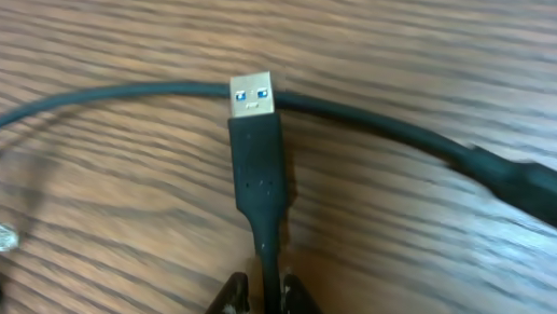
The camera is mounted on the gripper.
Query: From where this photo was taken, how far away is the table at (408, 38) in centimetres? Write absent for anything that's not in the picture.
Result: About 9.9 cm
